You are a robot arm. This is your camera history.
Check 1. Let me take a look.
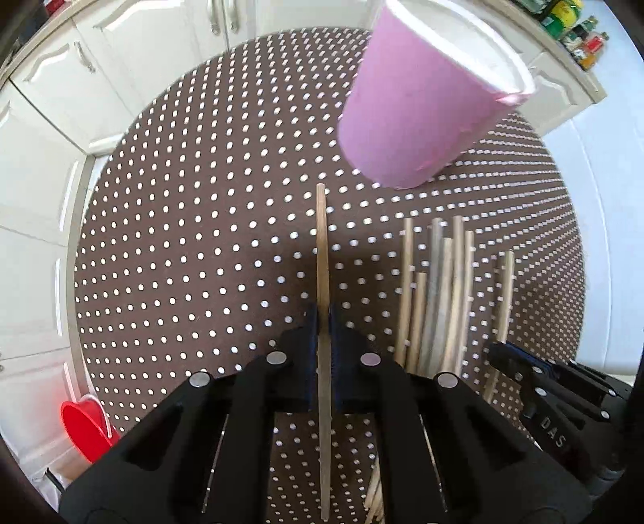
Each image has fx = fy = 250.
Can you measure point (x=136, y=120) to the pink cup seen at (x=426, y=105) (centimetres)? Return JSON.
{"estimate_cm": 21}
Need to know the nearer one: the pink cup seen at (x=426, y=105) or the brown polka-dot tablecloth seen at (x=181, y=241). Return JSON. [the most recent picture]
{"estimate": "pink cup"}
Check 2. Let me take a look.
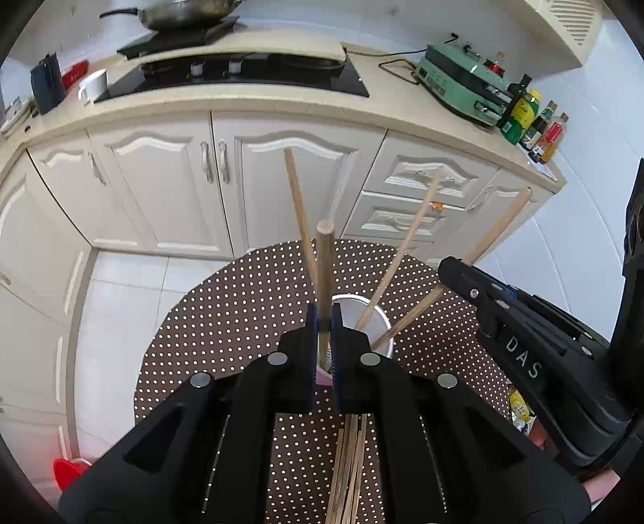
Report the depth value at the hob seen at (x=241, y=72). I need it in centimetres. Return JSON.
{"estimate_cm": 46}
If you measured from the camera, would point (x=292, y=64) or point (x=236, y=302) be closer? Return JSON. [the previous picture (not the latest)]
{"estimate": "point (x=236, y=302)"}
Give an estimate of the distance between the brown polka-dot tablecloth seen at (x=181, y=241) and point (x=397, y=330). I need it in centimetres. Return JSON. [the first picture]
{"estimate_cm": 14}
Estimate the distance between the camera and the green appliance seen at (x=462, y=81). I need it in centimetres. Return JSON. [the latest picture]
{"estimate_cm": 51}
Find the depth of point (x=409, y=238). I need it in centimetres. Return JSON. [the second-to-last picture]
{"estimate_cm": 15}
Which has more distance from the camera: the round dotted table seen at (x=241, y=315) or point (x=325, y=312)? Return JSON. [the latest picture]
{"estimate": "round dotted table seen at (x=241, y=315)"}
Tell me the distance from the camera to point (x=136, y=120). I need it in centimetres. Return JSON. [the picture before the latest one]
{"estimate_cm": 14}
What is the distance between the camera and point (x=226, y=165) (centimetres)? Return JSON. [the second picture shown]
{"estimate_cm": 58}
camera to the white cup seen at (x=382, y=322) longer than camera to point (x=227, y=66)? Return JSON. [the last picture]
{"estimate": false}
